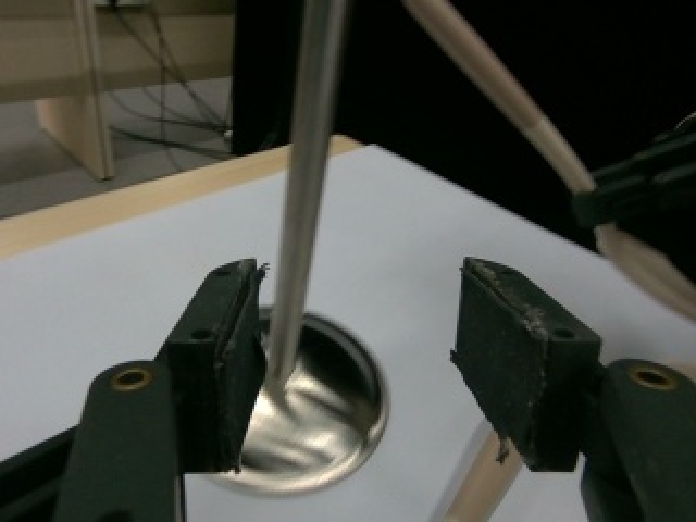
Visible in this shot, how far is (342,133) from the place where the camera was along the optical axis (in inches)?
61.96

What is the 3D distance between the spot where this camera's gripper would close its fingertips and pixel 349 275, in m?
0.302

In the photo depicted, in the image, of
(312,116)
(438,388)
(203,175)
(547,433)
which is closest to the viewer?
(547,433)

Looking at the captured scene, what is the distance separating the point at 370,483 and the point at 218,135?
6.770 feet

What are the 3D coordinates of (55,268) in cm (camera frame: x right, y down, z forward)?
(-22.7, 0.6, 35.1)

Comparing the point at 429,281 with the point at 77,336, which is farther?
the point at 429,281

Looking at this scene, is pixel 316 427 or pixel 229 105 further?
pixel 229 105

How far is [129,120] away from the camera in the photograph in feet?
6.866

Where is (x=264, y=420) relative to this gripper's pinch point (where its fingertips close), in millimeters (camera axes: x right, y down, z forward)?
(-54, 89, 164)

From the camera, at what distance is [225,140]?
6.785 feet

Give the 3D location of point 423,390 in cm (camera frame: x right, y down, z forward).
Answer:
(5.1, 8.9, 32.6)

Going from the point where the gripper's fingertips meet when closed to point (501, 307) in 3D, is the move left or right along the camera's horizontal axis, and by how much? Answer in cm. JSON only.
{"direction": "right", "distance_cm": 2.3}

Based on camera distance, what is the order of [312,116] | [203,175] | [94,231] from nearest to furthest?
[312,116] < [94,231] < [203,175]

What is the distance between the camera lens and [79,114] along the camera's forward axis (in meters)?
1.607

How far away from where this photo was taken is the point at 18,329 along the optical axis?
29.8 centimetres

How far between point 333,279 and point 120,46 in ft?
4.802

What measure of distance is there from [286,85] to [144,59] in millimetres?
495

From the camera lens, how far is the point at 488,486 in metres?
0.265

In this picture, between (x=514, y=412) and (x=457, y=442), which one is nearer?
(x=514, y=412)

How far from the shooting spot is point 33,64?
52.22 inches

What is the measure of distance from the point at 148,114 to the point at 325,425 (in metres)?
2.250

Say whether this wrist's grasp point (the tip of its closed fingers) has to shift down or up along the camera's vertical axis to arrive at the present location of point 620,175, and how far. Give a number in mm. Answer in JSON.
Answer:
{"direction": "up", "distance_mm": 62}

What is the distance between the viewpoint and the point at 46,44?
1.324 m

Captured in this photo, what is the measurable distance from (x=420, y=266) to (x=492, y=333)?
36.2 centimetres

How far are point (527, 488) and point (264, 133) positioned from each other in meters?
1.578

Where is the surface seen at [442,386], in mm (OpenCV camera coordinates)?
(66, 87, 334)

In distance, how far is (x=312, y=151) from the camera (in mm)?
203
